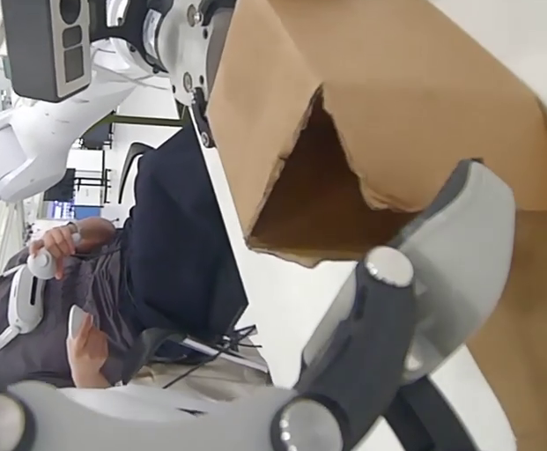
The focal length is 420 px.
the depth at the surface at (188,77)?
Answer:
23.4 cm
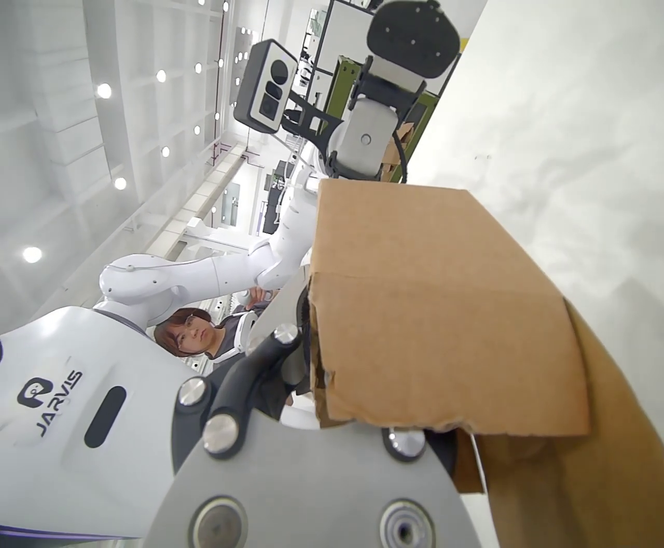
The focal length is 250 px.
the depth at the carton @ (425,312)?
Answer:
6.8 cm
